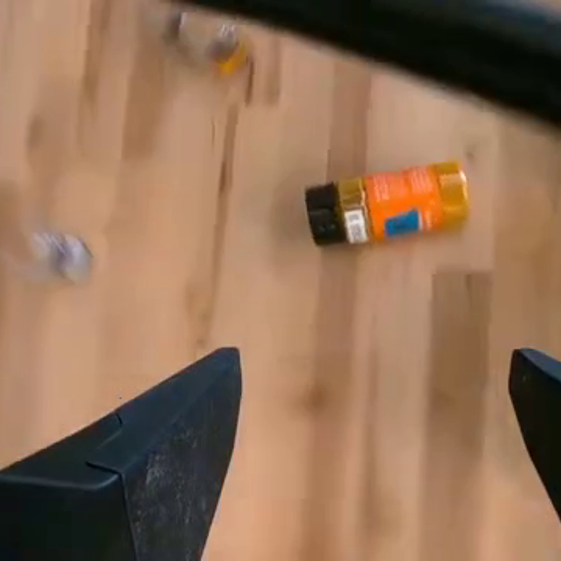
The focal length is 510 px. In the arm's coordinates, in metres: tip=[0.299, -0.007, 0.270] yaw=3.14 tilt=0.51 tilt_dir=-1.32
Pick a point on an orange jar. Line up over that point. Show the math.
Orange jar: at (387, 204)
Spot straight below the gripper: (393, 356)
Error right in the picture: about -0.002 m
Error up in the picture: about 0.103 m
Picture right, in the arm's axes = (cos(yaw), sin(yaw)) = (cos(3.14), sin(3.14)) = (-1.000, 0.002)
Picture up, in the arm's axes = (-sin(yaw), cos(yaw)) = (-0.002, -1.000)
Move = error right * picture right + error up * picture up = -0.002 * (-1.000, 0.002) + 0.103 * (-0.002, -1.000) = (0.002, -0.103) m
Goal = tip + move = (0.299, -0.007) + (0.002, -0.103) = (0.301, -0.110) m
Length of the move = sqrt(0.002^2 + (-0.103)^2) = 0.103 m
Already lined up (within 0.02 m)? 0.103 >= 0.02, so no
